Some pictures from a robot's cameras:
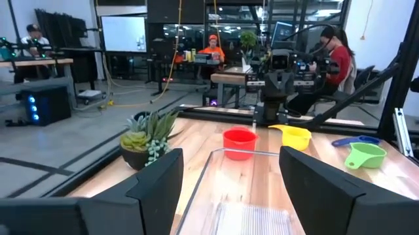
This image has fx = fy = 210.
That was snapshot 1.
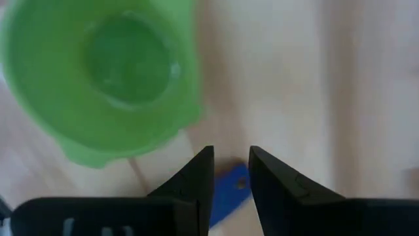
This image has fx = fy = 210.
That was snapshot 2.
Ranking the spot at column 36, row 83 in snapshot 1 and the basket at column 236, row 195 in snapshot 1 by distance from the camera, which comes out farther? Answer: The spot at column 36, row 83 in snapshot 1
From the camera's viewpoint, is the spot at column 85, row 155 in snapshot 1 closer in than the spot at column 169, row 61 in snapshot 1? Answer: Yes
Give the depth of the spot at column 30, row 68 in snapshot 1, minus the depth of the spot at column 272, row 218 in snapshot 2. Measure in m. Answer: 2.8 m
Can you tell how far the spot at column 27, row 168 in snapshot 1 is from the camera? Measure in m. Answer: About 1.8 m
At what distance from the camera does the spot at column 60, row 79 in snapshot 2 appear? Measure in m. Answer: About 0.1 m
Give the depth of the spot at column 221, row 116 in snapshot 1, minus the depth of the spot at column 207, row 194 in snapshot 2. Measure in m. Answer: 0.7 m
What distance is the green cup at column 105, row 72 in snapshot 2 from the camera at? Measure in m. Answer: About 0.1 m
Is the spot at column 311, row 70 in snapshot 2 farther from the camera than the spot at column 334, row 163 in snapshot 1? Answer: No
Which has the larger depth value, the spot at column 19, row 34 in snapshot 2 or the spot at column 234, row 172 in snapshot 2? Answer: The spot at column 234, row 172 in snapshot 2
